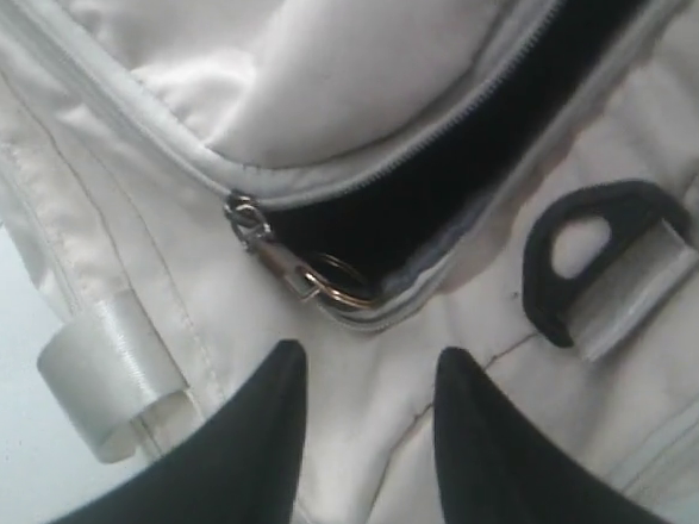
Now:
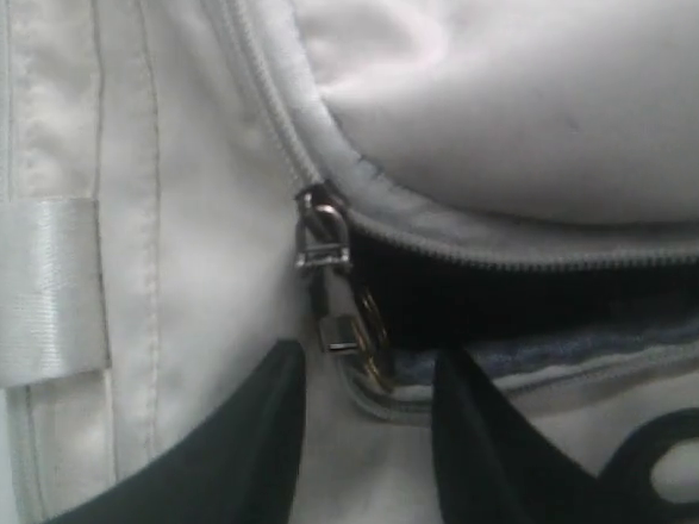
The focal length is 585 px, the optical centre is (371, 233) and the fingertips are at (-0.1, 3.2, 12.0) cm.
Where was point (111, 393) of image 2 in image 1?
[195, 401]
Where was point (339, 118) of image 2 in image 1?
[220, 151]
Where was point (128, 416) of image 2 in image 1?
[208, 406]
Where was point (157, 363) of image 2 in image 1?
[211, 365]
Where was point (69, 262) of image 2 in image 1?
[131, 330]
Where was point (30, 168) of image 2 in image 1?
[85, 289]
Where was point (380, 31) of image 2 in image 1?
[223, 93]
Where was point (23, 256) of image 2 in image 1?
[101, 338]
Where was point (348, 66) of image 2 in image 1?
[214, 121]
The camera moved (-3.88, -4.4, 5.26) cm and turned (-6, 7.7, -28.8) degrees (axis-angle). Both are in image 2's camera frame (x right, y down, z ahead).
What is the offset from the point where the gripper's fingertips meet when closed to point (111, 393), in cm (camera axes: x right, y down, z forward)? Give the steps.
In image 1: (195, 401)
Lens distortion: small
Without the rotation = (195, 401) rotated by (6, -7.7, 28.8) degrees = (64, 218)
Parallax in y = 218 − 393 = -175 px
Pixels from centre = 218 − 233 = -15 px
Depth = (focal length × move down − pixels from centre × move ahead) ÷ parallax = (585 × (-4.4) − (-15) × 5.26) ÷ (-175) = (-2574 − (-78.9)) ÷ (-175) = -2495.1 ÷ (-175) = 14.3 cm
Right of the camera = (x − centre x) × depth ÷ focal length = (111 − 371) × 14.3 ÷ 585 = -6.4 cm
Down from the camera = (y − centre y) × depth ÷ focal length = (393 − 233) × 14.3 ÷ 585 = 3.9 cm
From the fingertips = (right, down, depth) − fingertips = (-6.4, 3.9, 14.3) − (-0.1, 3.2, 12.0) = (-6.3, 0.7, 2.3) cm
Would the fingertips close on that exact spot? no
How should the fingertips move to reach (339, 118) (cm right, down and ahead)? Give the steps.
In image 1: (220, 151)
Lens distortion: small
Without the rotation = (220, 151) rotated by (6, -7.7, 28.8) degrees = (210, -2)
Parallax in x = 210 − 339 = -129 px
Pixels from centre = 210 − 371 = -161 px
Depth = (focal length × move right − pixels from centre × move ahead) ÷ parallax = (585 × (-3.88) − (-161) × 5.26) ÷ (-129) = (-2269.8 − (-846.86)) ÷ (-129) = -1422.94 ÷ (-129) = 11.0 cm
Right of the camera = (x − centre x) × depth ÷ focal length = (339 − 371) × 11.0 ÷ 585 = -0.6 cm
Down from the camera = (y − centre y) × depth ÷ focal length = (118 − 233) × 11.0 ÷ 585 = -2.2 cm
From the fingertips = (right, down, depth) − fingertips = (-0.6, -2.2, 11.0) − (-0.1, 3.2, 12.0) = (-0.5, -5.4, -1.0) cm
Would the fingertips close on that exact spot? no
